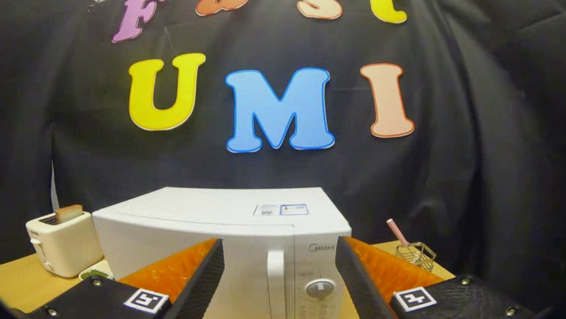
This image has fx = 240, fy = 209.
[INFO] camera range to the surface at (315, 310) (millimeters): 282
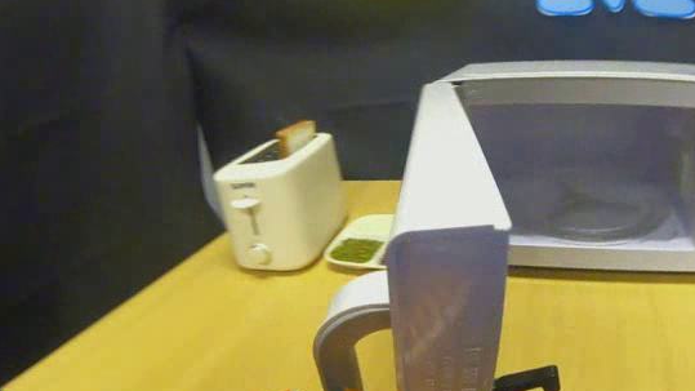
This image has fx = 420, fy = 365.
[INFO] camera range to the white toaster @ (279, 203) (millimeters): 524
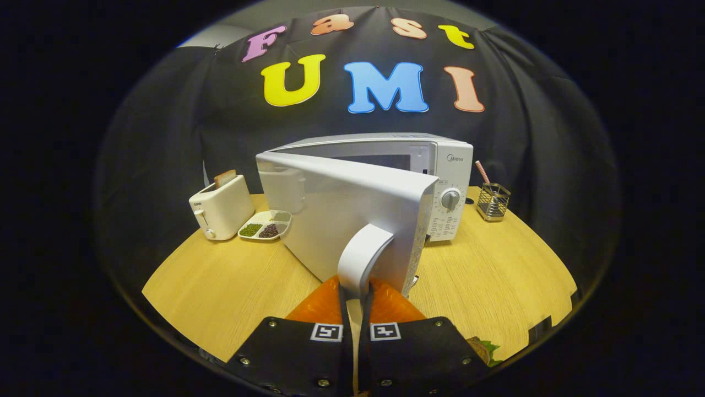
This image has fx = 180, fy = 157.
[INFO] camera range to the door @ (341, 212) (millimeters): 145
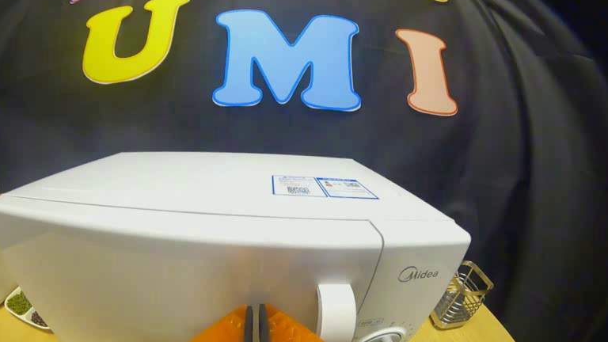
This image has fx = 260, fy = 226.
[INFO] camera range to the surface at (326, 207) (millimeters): 164
